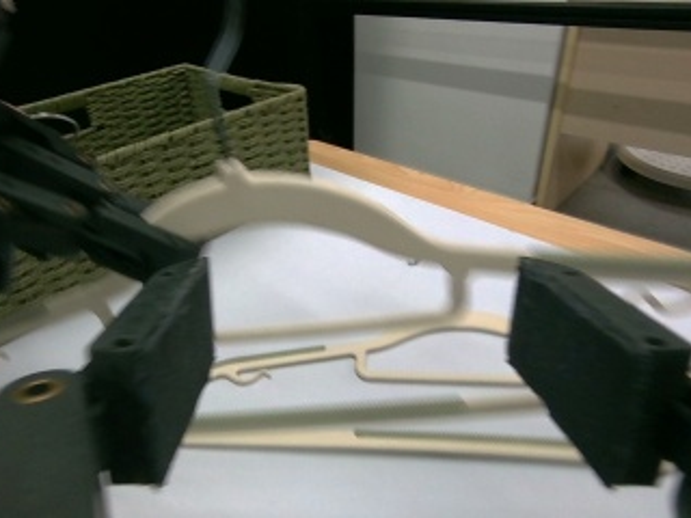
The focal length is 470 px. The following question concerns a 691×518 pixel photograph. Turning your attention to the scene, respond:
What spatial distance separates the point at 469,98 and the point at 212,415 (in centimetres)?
147.2

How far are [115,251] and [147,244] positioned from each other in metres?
0.014

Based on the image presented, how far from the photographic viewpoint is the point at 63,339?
370mm

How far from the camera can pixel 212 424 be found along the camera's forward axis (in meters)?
0.297

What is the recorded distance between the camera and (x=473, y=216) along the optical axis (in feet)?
1.742

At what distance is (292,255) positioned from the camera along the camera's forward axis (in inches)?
17.80

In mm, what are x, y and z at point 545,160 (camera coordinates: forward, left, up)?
(1488, -618, 306)

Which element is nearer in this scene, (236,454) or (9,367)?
(236,454)

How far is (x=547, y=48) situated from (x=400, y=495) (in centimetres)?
140.1

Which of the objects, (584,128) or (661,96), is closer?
(661,96)

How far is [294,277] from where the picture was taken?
423mm

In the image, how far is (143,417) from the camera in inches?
2.91

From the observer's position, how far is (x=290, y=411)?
0.303m

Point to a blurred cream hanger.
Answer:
[318,206]

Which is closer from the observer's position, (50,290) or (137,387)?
(137,387)

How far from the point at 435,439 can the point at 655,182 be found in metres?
1.911

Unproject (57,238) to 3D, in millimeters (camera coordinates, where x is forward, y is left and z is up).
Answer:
(168, 107, 8)

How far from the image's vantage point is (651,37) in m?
1.196
